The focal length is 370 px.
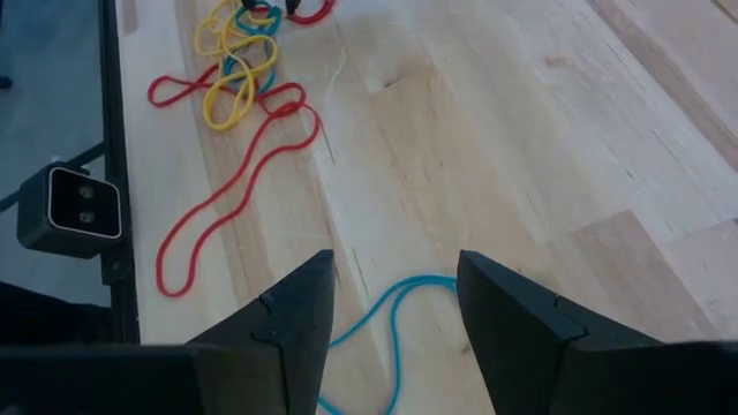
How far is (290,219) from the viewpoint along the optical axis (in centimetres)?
22.2

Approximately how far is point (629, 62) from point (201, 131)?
26.4 cm

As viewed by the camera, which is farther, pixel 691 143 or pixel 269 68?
pixel 269 68

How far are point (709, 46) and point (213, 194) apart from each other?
0.282 m

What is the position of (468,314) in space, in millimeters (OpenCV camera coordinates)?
(26, 28, 98)

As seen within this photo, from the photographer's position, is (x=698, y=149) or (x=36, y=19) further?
(x=36, y=19)

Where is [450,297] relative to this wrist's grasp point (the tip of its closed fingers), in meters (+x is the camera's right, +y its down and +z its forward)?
(0.029, 0.026, 0.072)

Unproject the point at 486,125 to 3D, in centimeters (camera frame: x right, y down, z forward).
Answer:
(6.4, -4.4, 20.3)

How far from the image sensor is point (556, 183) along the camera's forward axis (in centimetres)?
18.2

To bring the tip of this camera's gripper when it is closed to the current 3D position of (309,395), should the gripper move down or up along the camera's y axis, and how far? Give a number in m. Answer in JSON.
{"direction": "down", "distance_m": 0.021}

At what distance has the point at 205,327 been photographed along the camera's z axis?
0.709 feet

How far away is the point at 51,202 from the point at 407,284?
8.15 inches

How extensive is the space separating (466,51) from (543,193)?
97 millimetres

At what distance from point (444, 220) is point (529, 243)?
1.65 inches

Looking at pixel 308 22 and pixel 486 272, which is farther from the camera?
pixel 308 22

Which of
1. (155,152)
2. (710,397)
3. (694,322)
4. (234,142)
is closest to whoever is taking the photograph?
(710,397)

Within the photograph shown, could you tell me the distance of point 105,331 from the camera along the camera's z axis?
0.237 metres

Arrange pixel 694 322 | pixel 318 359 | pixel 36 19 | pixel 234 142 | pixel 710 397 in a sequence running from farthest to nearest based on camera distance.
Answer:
pixel 36 19 → pixel 234 142 → pixel 694 322 → pixel 318 359 → pixel 710 397

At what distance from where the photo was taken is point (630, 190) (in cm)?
17.1

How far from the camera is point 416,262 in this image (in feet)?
0.628

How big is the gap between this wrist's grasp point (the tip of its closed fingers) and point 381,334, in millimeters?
89

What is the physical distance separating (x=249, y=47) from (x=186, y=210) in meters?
0.128

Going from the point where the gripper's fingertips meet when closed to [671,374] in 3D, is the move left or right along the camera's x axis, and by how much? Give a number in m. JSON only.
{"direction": "right", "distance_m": 0.024}

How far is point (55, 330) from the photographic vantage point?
0.832 feet

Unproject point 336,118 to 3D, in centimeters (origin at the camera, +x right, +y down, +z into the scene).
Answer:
(-2.0, -5.5, 23.5)

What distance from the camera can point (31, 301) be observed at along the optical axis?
263 mm

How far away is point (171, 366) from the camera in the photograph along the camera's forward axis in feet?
0.112
